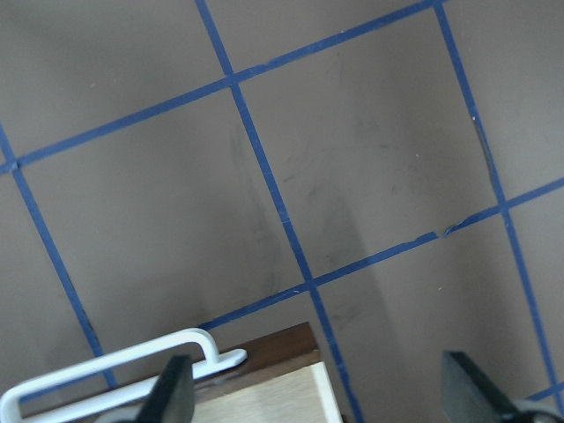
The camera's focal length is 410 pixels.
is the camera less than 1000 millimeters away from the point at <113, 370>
yep
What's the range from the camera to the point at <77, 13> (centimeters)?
That's 40.2 centimeters.
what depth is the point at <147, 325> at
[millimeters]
Its depth is about 449 millimeters.
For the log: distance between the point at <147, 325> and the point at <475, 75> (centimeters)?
I'd say 45.3 centimeters.
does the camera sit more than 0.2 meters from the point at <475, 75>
yep
